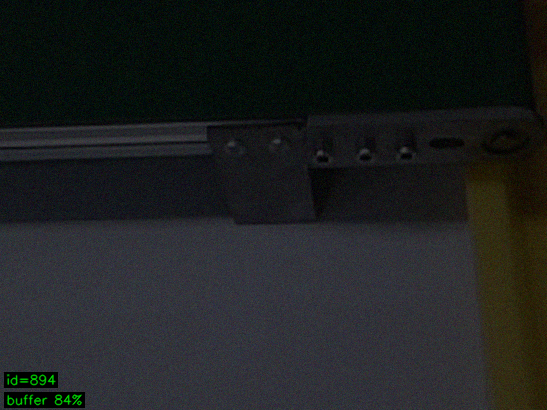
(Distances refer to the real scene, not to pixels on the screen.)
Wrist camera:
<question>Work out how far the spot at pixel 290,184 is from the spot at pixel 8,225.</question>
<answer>128 millimetres</answer>
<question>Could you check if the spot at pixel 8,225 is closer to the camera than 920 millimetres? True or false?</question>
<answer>true</answer>
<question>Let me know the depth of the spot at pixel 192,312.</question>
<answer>371 millimetres</answer>
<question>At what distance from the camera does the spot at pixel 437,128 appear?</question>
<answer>317 millimetres</answer>
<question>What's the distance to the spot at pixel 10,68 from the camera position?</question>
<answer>347 millimetres</answer>
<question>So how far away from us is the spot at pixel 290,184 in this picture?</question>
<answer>355 millimetres</answer>
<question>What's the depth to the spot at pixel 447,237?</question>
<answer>373 millimetres</answer>
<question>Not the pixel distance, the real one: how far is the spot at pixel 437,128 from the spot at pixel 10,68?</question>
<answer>154 millimetres</answer>
